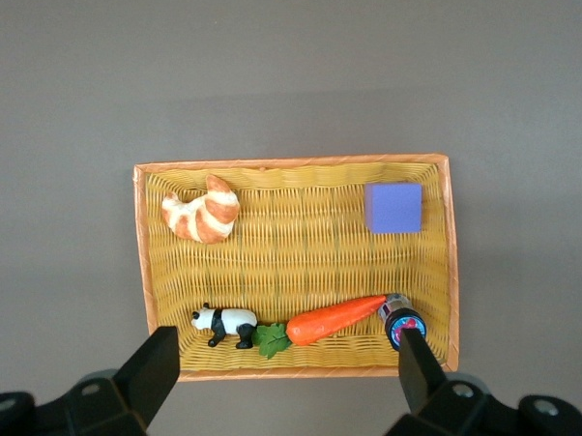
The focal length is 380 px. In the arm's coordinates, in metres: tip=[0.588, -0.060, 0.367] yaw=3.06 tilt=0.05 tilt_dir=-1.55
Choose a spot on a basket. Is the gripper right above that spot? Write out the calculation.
Basket: pixel (300, 252)
Where the gripper would land: (307, 243)
Gap right in the image ~ -0.010 m
Gap up in the image ~ -0.014 m
Image right, in the arm's axes = (cos(yaw), sin(yaw)) = (cos(3.06), sin(3.06)) = (-0.997, 0.082)
Image up, in the arm's axes = (-sin(yaw), cos(yaw)) = (-0.082, -0.997)
Move = gap right * image right + gap up * image up = -0.010 * (-0.997, 0.082) + (-0.014) * (-0.082, -0.997) = (0.011, 0.013) m
New position = tip + move = (0.588, -0.060) + (0.011, 0.013) = (0.599, -0.047) m
Distance to move = sqrt(0.011**2 + 0.013**2) = 0.017 m
Lined up (within 0.02 m)? 0.017 < 0.02, so yes
